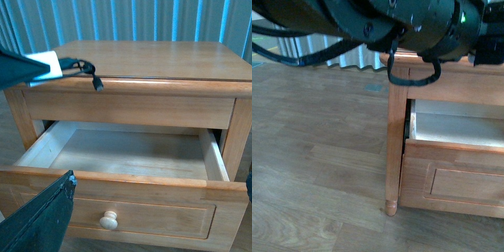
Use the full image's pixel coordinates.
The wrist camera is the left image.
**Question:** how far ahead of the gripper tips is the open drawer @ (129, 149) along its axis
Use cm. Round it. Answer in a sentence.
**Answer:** In the gripper's forward direction, the gap from the tips to the open drawer @ (129, 149) measures 33 cm.

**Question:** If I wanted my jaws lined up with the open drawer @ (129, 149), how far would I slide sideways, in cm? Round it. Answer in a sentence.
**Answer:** The left-right offset of the open drawer @ (129, 149) with respect to the end effector is 3 cm to the left.

